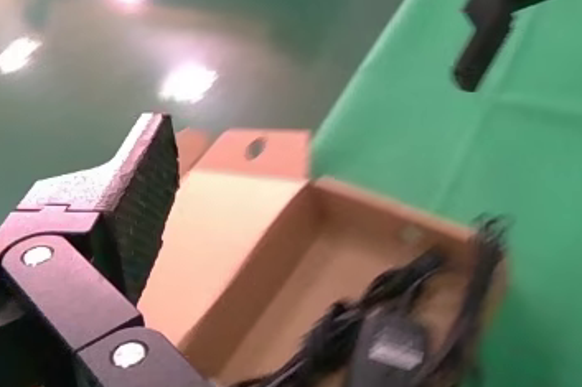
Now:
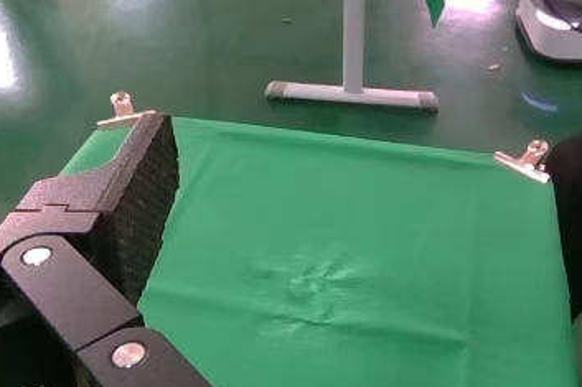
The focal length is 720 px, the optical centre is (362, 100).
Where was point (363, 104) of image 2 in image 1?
out of view
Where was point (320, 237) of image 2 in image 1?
out of view
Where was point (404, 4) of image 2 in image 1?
out of view
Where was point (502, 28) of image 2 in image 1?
out of view
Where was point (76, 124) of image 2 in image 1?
out of view
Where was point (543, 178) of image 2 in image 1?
out of view
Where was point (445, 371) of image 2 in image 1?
out of view
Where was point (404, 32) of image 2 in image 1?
out of view
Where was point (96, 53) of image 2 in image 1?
out of view
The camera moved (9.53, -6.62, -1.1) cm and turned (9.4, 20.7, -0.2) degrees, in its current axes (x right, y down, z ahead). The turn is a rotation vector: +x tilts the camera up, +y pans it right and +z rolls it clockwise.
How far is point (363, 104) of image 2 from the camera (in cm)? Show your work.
In image 1: out of view, so can't triangulate
Estimated depth ≈ 206.0 cm
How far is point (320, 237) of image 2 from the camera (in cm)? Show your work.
In image 1: out of view, so can't triangulate
Estimated depth ≈ 75.3 cm
